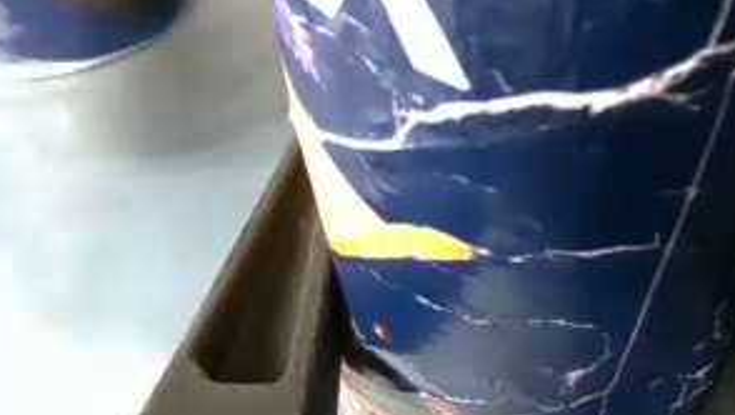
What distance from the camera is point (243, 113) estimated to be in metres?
0.277

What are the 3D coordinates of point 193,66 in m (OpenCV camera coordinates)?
(-0.061, -0.050, 0.294)

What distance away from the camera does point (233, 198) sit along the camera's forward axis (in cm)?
25.7

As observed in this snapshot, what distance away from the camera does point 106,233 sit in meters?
0.255

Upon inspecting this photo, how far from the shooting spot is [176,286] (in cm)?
24.0

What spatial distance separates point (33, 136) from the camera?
0.283 meters

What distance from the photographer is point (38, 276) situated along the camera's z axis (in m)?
0.247

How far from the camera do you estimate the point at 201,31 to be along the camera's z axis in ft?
1.000

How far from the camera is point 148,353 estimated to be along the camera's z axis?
22.8 cm

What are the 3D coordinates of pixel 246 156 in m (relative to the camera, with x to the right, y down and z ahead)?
(-0.038, -0.017, 0.267)

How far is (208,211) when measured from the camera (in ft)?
0.838
